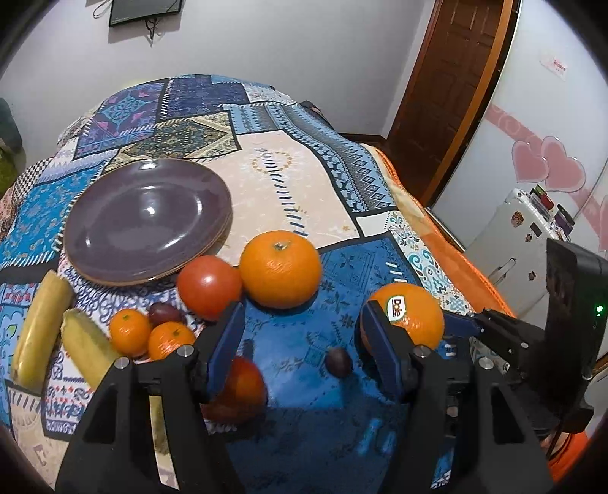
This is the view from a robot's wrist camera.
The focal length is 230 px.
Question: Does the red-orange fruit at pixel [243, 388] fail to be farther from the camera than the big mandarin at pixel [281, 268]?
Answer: yes

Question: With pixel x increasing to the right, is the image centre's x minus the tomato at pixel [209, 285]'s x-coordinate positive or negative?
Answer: positive

